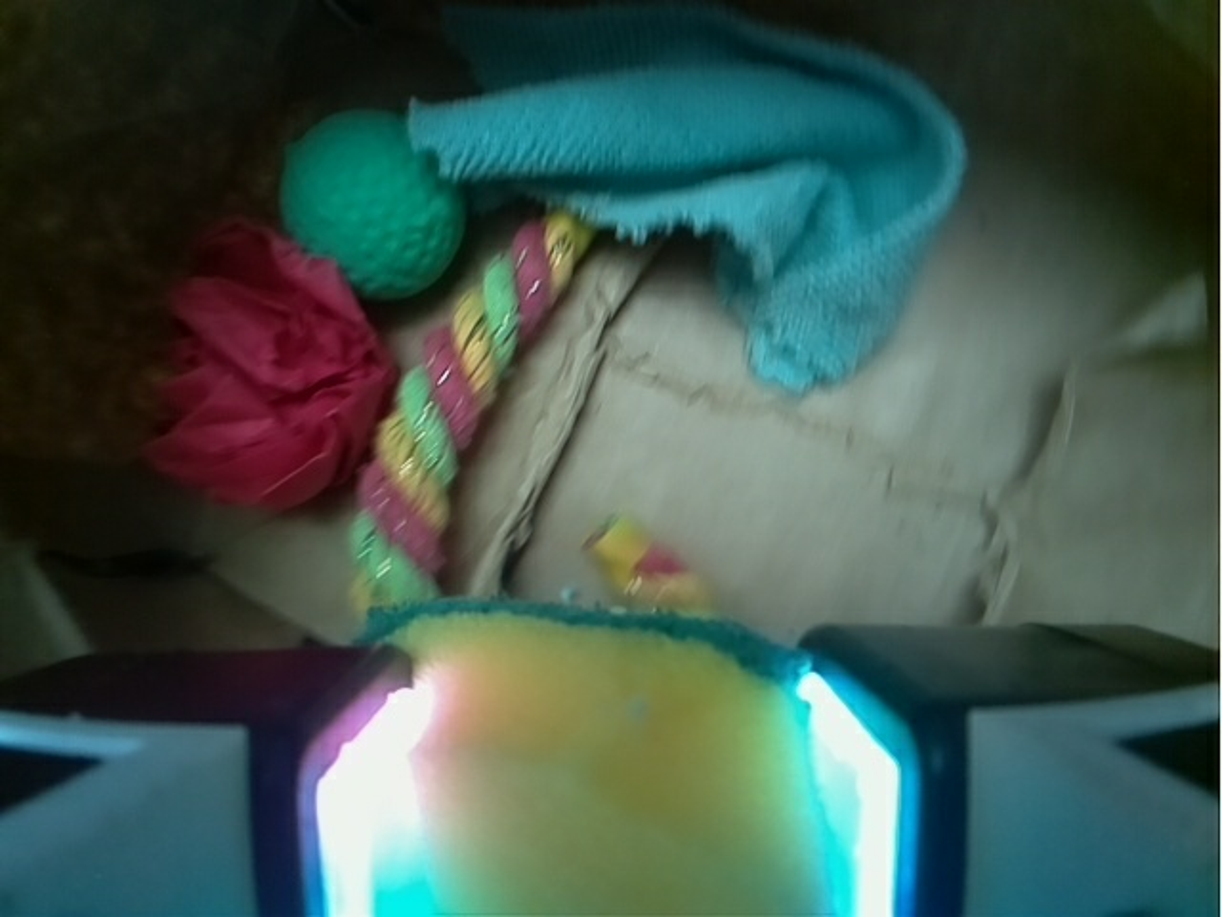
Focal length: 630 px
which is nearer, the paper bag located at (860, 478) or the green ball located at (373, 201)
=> The green ball, I think.
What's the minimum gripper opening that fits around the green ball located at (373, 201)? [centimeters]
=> Around 3.9 centimeters, I'd say.
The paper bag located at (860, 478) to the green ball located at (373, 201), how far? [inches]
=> Close to 4.8 inches.
